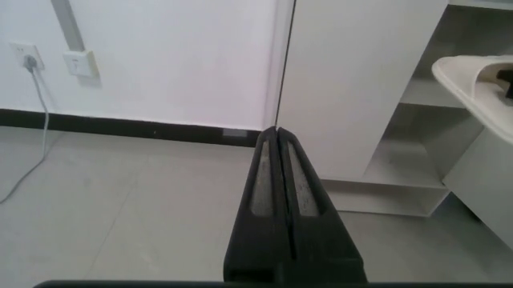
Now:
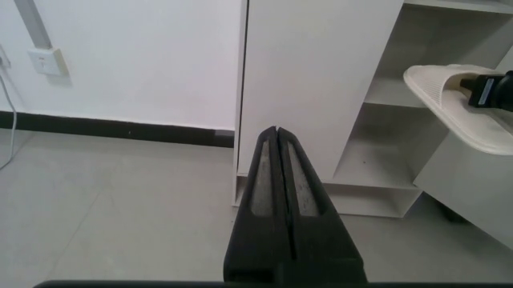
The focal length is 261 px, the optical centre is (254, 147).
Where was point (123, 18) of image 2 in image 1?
[154, 20]
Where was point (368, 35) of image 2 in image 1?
[408, 35]
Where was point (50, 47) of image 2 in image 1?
[83, 50]
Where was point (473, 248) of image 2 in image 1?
[503, 248]
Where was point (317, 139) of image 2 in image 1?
[349, 138]
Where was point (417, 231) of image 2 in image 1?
[444, 231]
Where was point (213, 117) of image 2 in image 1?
[238, 117]
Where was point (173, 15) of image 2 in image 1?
[204, 17]
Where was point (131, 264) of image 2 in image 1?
[165, 261]
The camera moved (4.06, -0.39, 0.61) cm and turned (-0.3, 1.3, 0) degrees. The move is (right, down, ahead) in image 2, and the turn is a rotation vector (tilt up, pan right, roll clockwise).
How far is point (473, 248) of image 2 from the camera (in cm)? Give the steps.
Same point in image 1: (503, 248)
Lens distortion: too large to triangulate
Depth ≈ 48.2 cm
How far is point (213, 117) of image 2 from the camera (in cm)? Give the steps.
Same point in image 1: (238, 117)
Lens distortion: small
Without the rotation = (238, 117) rotated by (0.3, -1.3, 0) degrees = (232, 116)
Parallax in x = 232 - 213 = 19 px
Pixels from centre = 232 - 254 = -22 px
Depth = (focal length · move right - pixels from centre · move ahead) / parallax = (261 · 4.06 - (-22) · 0.61) / 19 = (1059.66 - (-13.42)) / 19 = 1073.08 / 19 = 56.5 cm
